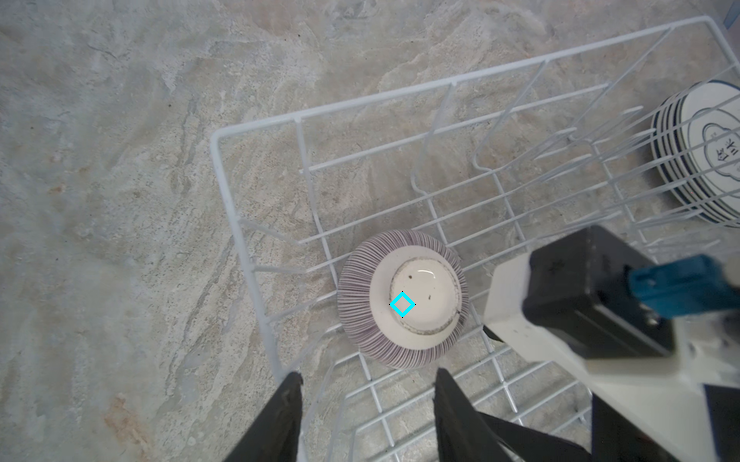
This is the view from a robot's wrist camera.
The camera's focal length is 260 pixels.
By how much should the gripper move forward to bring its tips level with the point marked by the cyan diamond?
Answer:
approx. 7.6 cm
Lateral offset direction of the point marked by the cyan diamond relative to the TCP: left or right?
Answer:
right
